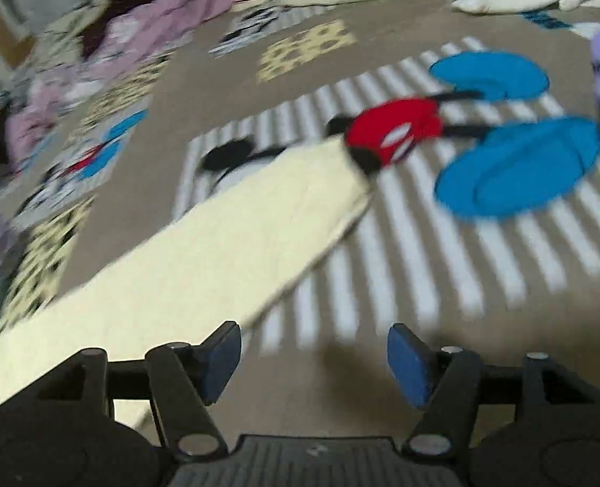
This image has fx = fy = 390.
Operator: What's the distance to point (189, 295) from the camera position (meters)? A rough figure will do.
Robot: 0.27m
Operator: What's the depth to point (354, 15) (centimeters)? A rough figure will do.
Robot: 51cm
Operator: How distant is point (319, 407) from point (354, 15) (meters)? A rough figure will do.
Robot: 0.53m
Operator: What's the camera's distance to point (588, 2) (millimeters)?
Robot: 301mm
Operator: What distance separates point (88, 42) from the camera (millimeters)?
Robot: 1090mm
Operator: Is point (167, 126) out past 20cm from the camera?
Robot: yes
